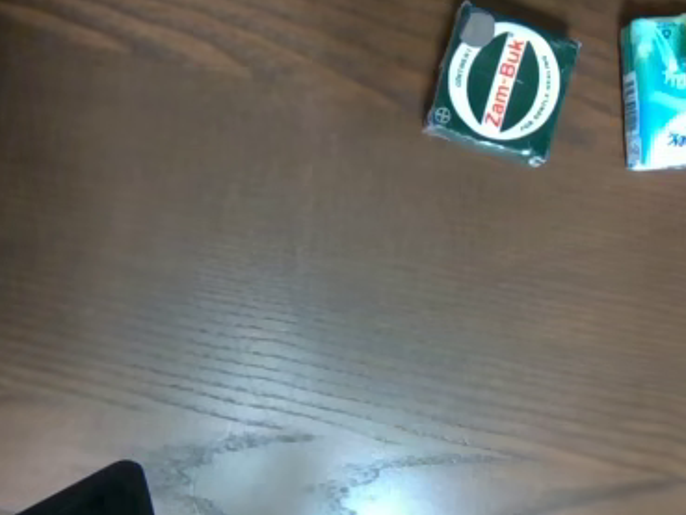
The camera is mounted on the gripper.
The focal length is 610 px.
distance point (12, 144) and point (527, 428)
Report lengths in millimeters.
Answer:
308 mm
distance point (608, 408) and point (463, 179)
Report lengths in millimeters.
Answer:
157 mm
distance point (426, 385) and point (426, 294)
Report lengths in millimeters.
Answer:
51 mm
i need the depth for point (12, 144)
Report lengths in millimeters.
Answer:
327 mm
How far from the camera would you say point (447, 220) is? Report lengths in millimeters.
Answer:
323 mm
